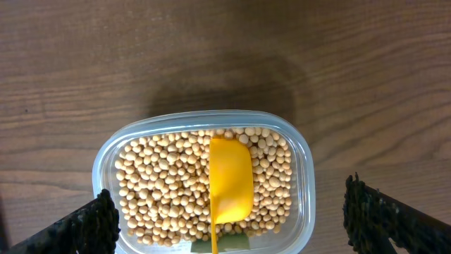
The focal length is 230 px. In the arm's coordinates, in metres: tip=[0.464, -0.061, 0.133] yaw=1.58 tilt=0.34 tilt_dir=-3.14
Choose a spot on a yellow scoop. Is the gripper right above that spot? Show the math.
Yellow scoop: at (230, 164)
Going straight down, the gripper lands at: (223, 166)
Gap right in the picture ≈ 0.005 m
Gap up in the picture ≈ 0.001 m
Picture right, in the arm's axes = (cos(yaw), sin(yaw)) = (cos(1.58), sin(1.58)) = (-0.009, 1.000)
Picture up, in the arm's axes = (-sin(yaw), cos(yaw)) = (-1.000, -0.009)
Move = gap right × picture right + gap up × picture up = 0.005 × (-0.009, 1.000) + 0.001 × (-1.000, -0.009) = (-0.001, 0.005) m
Target = tip + move = (0.464, -0.061) + (-0.001, 0.005) = (0.463, -0.056) m
Distance to move = √((-0.001)² + 0.005²) = 0.005 m
Lined up (within 0.02 m)? 0.005 < 0.02, so yes
